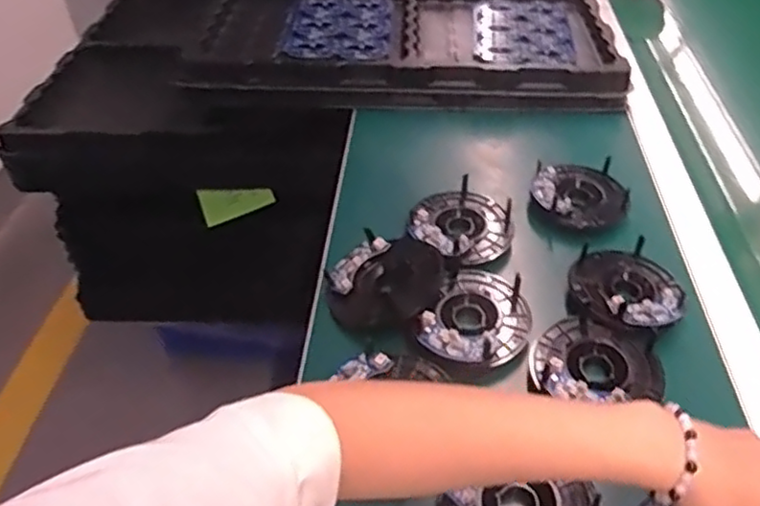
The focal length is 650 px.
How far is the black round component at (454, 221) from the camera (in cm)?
61.7
